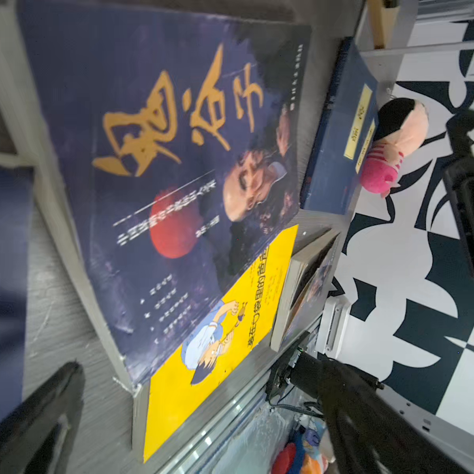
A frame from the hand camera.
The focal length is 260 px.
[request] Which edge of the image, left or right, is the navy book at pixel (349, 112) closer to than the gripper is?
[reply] right
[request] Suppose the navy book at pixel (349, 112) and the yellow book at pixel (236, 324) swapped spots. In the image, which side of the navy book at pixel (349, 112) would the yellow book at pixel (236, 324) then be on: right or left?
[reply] right
